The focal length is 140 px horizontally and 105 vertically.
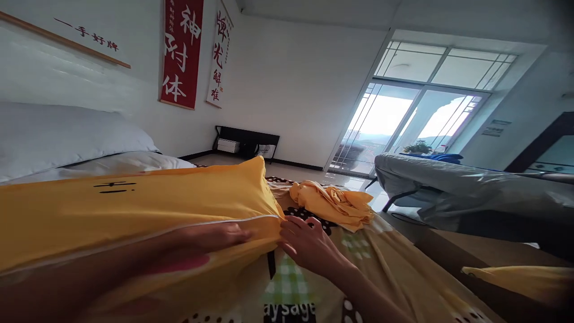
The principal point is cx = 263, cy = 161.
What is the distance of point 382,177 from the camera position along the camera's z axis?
157.0 centimetres

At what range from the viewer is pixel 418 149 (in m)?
1.751

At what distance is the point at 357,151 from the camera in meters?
2.950

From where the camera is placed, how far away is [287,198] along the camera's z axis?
0.757 meters

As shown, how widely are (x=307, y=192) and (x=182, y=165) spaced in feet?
2.591

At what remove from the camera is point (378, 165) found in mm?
1531

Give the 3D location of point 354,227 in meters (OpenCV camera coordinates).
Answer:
(0.372, 0.361, 0.573)

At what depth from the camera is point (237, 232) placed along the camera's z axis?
24.8cm

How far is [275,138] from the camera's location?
2.516 metres

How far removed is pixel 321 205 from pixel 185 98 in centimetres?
192.8

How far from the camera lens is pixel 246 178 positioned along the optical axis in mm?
421

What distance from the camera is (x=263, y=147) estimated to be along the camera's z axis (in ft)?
8.359

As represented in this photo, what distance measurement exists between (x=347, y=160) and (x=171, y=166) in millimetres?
3342

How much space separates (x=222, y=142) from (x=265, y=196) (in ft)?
8.008

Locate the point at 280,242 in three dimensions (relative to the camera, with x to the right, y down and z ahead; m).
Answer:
(0.034, 0.222, 0.285)

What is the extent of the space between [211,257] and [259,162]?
0.358m

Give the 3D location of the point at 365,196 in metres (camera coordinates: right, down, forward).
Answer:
(0.492, 0.229, 0.676)
